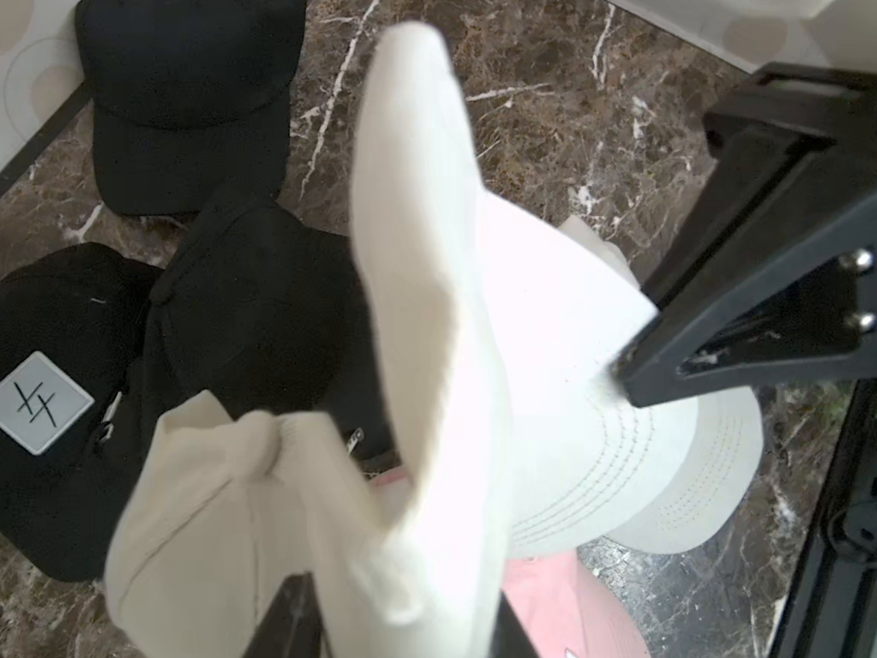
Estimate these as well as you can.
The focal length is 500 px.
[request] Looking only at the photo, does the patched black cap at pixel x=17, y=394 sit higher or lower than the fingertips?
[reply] higher
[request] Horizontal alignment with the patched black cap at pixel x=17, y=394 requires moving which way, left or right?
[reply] left
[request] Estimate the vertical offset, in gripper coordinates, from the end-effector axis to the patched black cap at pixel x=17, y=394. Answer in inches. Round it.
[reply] down by 4
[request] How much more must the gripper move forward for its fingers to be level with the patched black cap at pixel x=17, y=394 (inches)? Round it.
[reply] 8
